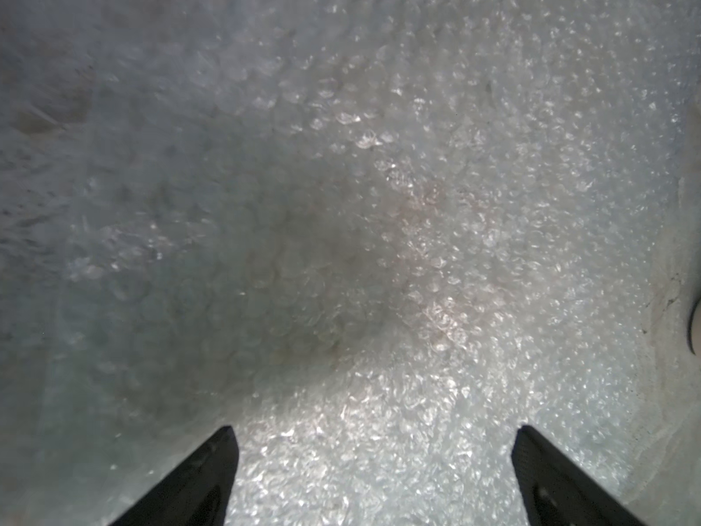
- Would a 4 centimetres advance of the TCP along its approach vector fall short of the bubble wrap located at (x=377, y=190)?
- yes
